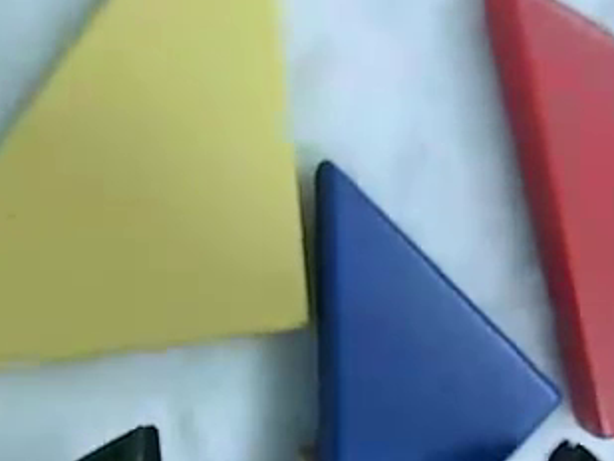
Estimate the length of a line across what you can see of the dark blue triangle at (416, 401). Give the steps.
Actual size ≈ 3.4 cm
Opposite edges: (317, 401), (560, 402)
Size in the image = sqrt((560 - 317)^2 + (402 - 401)^2) = 243 px
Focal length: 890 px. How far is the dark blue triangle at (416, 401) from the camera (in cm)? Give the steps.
Depth = focal length * actual size / size in the image = 890 * 3.4 / 243 = 12.5 cm
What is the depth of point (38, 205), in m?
0.13
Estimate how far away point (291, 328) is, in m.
0.14
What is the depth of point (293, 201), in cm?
12.7
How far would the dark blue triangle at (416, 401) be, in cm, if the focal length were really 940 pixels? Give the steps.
Depth = focal length * actual size / size in the image = 940 * 3.4 / 243 = 13.2 cm
